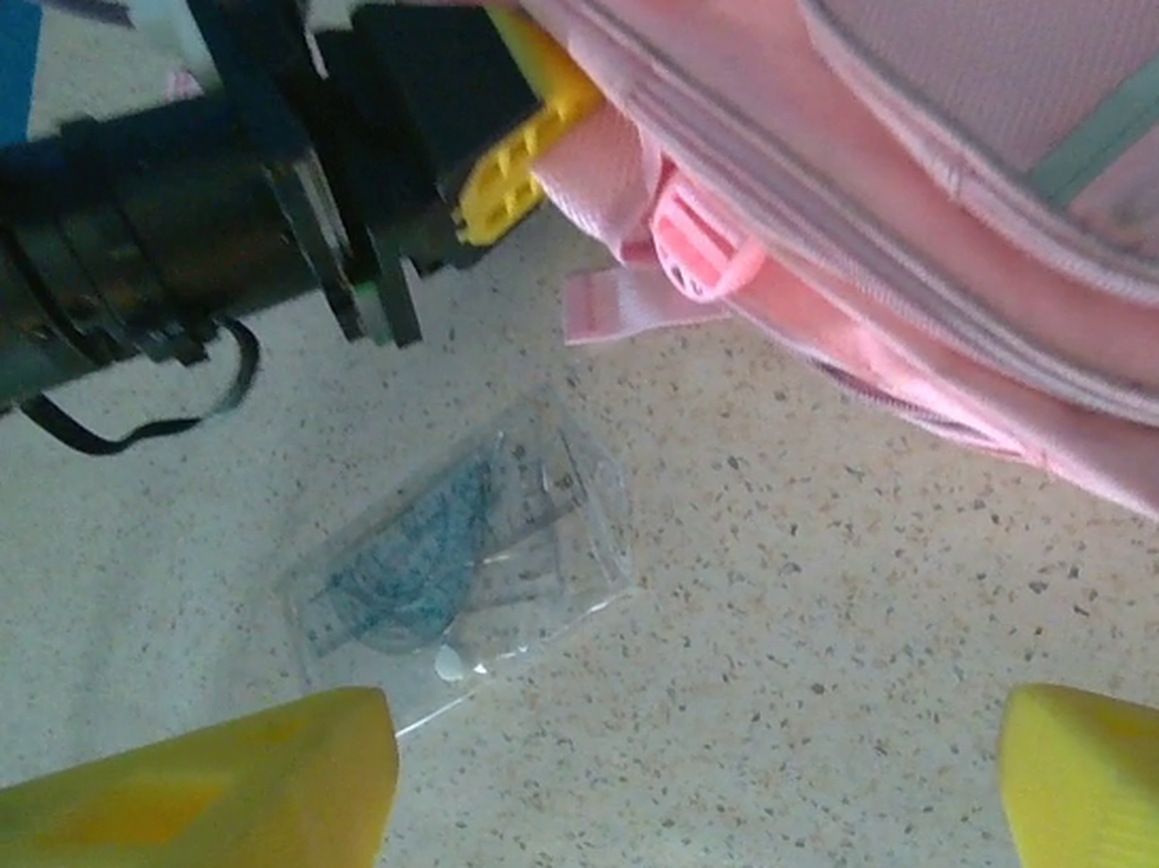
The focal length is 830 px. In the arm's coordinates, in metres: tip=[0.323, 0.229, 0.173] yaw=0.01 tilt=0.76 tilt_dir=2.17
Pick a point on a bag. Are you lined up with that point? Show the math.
Bag: pixel (1015, 160)
Going straight down, the gripper lands at: (963, 621)
Offset right in the image ≈ 0.030 m
Offset up in the image ≈ 0.094 m
Image right, in the arm's axes = (cos(yaw), sin(yaw)) = (cos(0.01), sin(0.01)) = (1.000, 0.010)
Image up, in the arm's axes = (-sin(yaw), cos(yaw)) = (-0.010, 1.000)
Move = offset right * image right + offset up * image up = 0.030 * (1.000, 0.010) + 0.094 * (-0.010, 1.000) = (0.029, 0.094) m
New position = tip + move = (0.323, 0.229) + (0.029, 0.094) = (0.352, 0.323) m
Length of the move = sqrt(0.029^2 + 0.094^2) = 0.098 m
Lined up (within 0.02 m)? 0.098 >= 0.02, so no
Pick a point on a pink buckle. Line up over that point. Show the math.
Pink buckle: pixel (710, 255)
Going straight down, the gripper lands at: (963, 621)
Offset right in the image ≈ -0.046 m
Offset up in the image ≈ 0.094 m
Image right, in the arm's axes = (cos(yaw), sin(yaw)) = (cos(0.01), sin(0.01)) = (1.000, 0.010)
Image up, in the arm's axes = (-sin(yaw), cos(yaw)) = (-0.010, 1.000)
Move = offset right * image right + offset up * image up = -0.046 * (1.000, 0.010) + 0.094 * (-0.010, 1.000) = (-0.047, 0.094) m
New position = tip + move = (0.323, 0.229) + (-0.047, 0.094) = (0.276, 0.323) m
Length of the move = sqrt((-0.047)^2 + 0.094^2) = 0.105 m
Lined up before moving (within 0.02 m)? 0.105 >= 0.02, so no
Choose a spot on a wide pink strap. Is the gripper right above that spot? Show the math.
Wide pink strap: pixel (616, 302)
Going straight down, the gripper lands at: (963, 621)
Offset right in the image ≈ -0.113 m
Offset up in the image ≈ 0.108 m
Image right, in the arm's axes = (cos(yaw), sin(yaw)) = (cos(0.01), sin(0.01)) = (1.000, 0.010)
Image up, in the arm's axes = (-sin(yaw), cos(yaw)) = (-0.010, 1.000)
Move = offset right * image right + offset up * image up = -0.113 * (1.000, 0.010) + 0.108 * (-0.010, 1.000) = (-0.114, 0.107) m
New position = tip + move = (0.323, 0.229) + (-0.114, 0.107) = (0.209, 0.336) m
Length of the move = sqrt((-0.114)^2 + 0.107^2) = 0.156 m
Lined up (within 0.02 m)? 0.156 >= 0.02, so no
